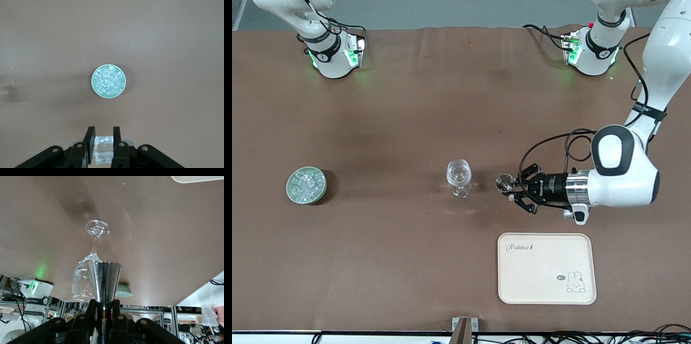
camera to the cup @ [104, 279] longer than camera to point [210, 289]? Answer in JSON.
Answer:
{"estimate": false}
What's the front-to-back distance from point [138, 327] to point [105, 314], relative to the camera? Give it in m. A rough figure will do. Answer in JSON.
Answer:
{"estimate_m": 0.03}
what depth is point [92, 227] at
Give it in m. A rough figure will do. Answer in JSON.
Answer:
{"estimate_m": 0.37}
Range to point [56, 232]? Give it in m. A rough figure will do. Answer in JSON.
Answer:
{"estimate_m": 0.41}
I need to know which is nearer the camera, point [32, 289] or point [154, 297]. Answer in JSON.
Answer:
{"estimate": "point [32, 289]"}
